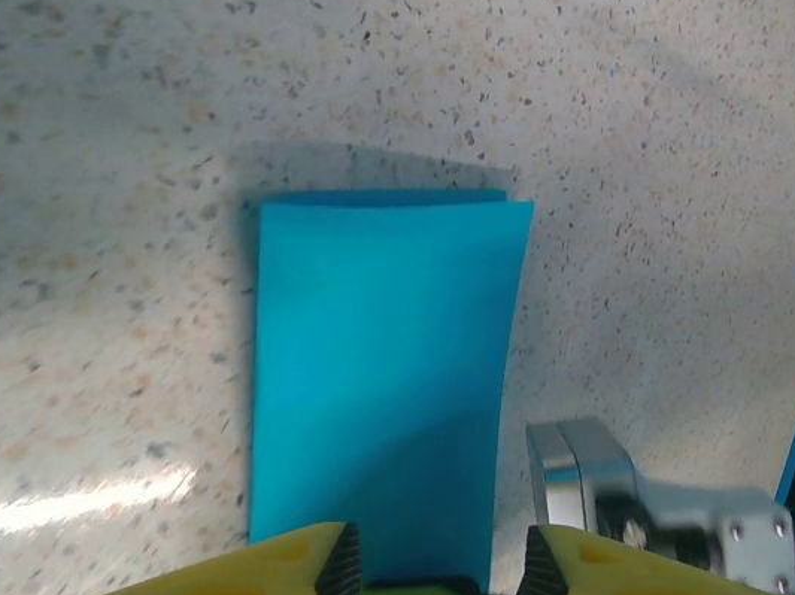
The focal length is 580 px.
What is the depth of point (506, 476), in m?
0.242
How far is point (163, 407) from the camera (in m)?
0.137
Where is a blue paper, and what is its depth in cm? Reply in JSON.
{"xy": [390, 287], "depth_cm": 17.0}
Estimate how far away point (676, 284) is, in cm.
29.8
